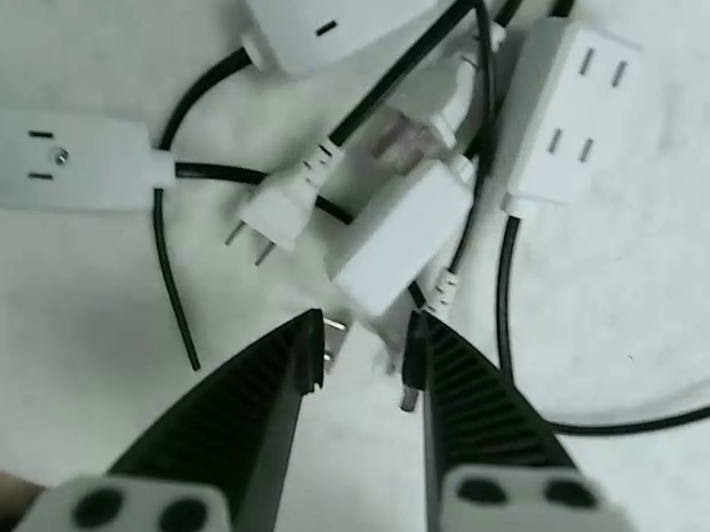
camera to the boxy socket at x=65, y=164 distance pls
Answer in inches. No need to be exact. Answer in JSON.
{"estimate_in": 6}
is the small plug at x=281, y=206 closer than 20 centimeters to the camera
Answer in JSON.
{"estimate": true}
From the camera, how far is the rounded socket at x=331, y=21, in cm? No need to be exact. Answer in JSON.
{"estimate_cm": 14}
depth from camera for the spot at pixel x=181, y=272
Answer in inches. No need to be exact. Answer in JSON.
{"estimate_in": 8}
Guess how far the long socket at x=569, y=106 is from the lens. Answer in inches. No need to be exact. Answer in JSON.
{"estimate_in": 6}
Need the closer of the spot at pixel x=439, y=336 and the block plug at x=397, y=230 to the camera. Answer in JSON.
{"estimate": "spot at pixel x=439, y=336"}
